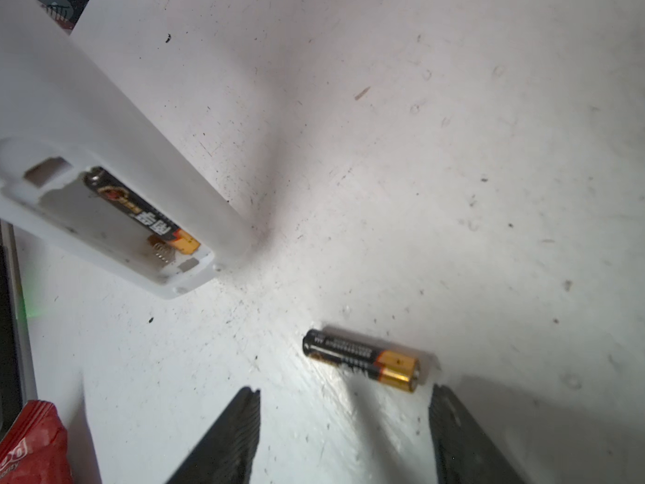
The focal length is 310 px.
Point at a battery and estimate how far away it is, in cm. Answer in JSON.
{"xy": [388, 366], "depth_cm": 10.4}
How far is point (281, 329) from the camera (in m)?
0.134
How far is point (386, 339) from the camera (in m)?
0.113
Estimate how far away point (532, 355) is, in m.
0.092
